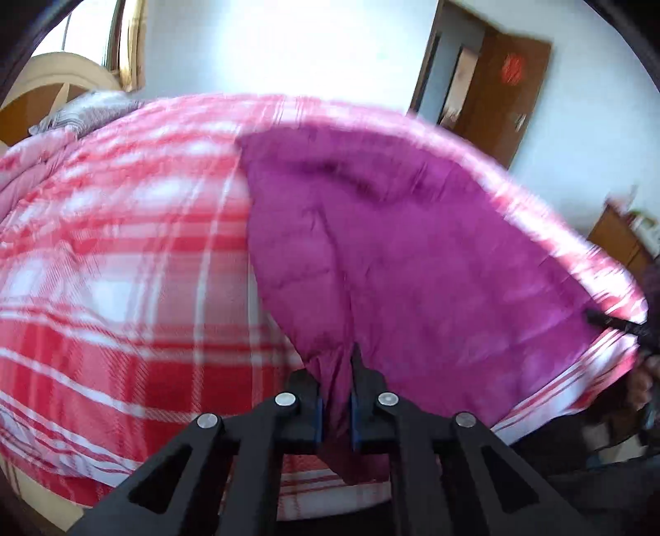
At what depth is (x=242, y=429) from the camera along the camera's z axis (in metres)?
0.064

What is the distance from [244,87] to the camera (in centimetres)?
150.0

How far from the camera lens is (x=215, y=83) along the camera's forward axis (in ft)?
4.579

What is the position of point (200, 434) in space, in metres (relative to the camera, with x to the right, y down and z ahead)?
(-0.038, 0.044, 0.056)

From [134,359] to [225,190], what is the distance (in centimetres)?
18.2

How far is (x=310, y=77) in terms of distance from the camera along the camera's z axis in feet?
5.139

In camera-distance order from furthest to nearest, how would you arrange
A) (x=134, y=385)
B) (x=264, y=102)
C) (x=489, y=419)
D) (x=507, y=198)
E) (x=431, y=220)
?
(x=264, y=102), (x=507, y=198), (x=431, y=220), (x=489, y=419), (x=134, y=385)

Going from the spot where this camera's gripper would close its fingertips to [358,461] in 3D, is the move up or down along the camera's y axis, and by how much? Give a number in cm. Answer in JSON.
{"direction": "down", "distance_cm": 3.9}

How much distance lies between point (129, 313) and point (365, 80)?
2.376 metres

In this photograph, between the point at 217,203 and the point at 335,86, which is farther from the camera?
the point at 335,86

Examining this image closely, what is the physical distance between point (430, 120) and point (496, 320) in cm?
435.2

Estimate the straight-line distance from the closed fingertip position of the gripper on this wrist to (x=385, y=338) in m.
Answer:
0.034

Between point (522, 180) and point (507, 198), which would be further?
point (522, 180)

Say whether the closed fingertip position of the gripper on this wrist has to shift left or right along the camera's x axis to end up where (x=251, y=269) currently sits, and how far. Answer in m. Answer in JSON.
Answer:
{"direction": "left", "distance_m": 0.053}

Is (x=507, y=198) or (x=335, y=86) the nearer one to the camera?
(x=507, y=198)

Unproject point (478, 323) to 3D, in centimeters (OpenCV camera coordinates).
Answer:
(10.9, 3.0, 16.7)

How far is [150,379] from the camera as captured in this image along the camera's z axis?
0.337 ft

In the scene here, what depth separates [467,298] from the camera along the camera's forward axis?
181 mm

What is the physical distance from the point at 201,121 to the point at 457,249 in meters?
0.609

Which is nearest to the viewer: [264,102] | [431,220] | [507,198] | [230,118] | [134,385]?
[134,385]

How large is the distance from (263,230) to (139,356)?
0.121 m

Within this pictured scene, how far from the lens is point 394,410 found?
0.072 m

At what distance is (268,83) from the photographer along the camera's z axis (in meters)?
1.528

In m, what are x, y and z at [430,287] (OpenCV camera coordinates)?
(0.073, 0.003, 0.180)

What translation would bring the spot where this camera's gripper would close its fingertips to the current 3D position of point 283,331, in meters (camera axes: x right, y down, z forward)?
(-0.025, -0.010, -0.002)

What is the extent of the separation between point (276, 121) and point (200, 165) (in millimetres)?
322

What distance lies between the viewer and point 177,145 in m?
0.331
